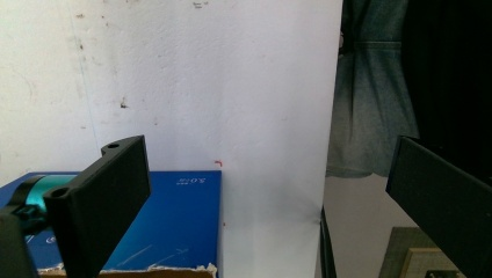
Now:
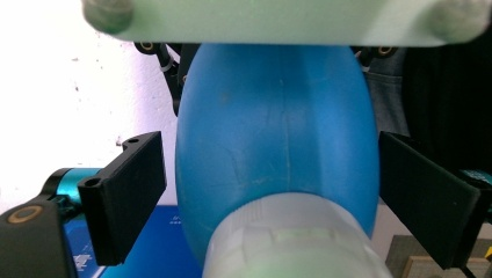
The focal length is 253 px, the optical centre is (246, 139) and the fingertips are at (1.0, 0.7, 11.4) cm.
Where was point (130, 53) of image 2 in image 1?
[136, 9]
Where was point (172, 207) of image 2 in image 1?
[177, 172]
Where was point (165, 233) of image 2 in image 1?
[173, 192]
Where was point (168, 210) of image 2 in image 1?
[174, 174]
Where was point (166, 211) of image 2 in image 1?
[172, 175]
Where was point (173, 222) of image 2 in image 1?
[180, 183]
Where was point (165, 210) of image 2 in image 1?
[171, 175]
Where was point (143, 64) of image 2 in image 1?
[149, 20]
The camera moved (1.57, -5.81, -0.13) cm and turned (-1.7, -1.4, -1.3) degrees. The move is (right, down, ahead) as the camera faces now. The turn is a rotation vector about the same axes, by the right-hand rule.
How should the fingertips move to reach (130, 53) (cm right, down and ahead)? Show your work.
Match in image 1: (136, 9)
Lens distortion: small
With the camera's turn undone = (136, 9) rotated by (1.7, 1.4, 1.3) degrees = (145, -2)
Disparity in y = -2 − 53 = -55 px
Pixels from centre = -2 − 139 = -141 px
Depth = (focal length × move down − pixels from centre × move ahead) / disparity = (253 × (-5.81) − (-141) × (-0.13)) / (-55) = (-1469.93 − 18.33) / (-55) = -1488.26 / (-55) = 27.1 cm
Right of the camera = (x − centre x) × depth / focal length = (130 − 246) × 27.1 / 253 = -12.4 cm
Down from the camera = (y − centre y) × depth / focal length = (53 − 139) × 27.1 / 253 = -9.2 cm
Offset = (right, down, depth) − fingertips = (-12.4, -9.2, 27.1) − (1.0, 0.7, 11.4) = (-13.4, -9.9, 15.7) cm
Would the fingertips close on that exact spot? no
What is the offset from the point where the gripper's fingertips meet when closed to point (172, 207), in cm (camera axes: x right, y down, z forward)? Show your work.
Match in image 1: (177, 172)
Lens distortion: small
With the camera's turn undone = (177, 172) rotated by (1.7, 1.4, 1.3) degrees = (183, 163)
Disparity in y = 163 − 207 = -44 px
Pixels from centre = 163 − 139 = 24 px
Depth = (focal length × move down − pixels from centre × move ahead) / disparity = (253 × (-5.81) − 24 × (-0.13)) / (-44) = (-1469.93 − (-3.12)) / (-44) = -1466.81 / (-44) = 33.3 cm
Right of the camera ≈ -9.8 cm
Down from the camera ≈ 9.2 cm
Offset = (right, down, depth) − fingertips = (-9.8, 9.2, 33.3) − (1.0, 0.7, 11.4) = (-10.8, 8.5, 21.9) cm
Would the fingertips close on that exact spot? no
